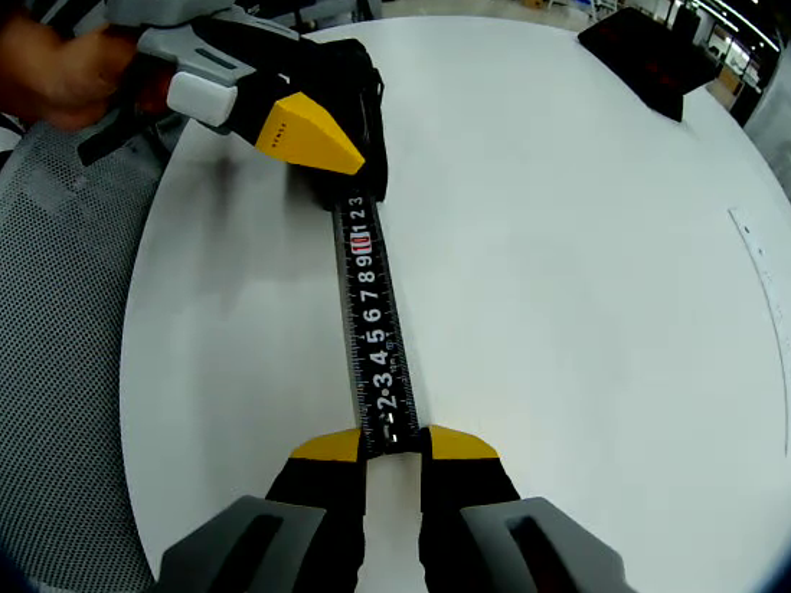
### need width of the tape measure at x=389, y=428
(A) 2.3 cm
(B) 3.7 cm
(A) 2.3 cm

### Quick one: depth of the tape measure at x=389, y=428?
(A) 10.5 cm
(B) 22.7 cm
(A) 10.5 cm

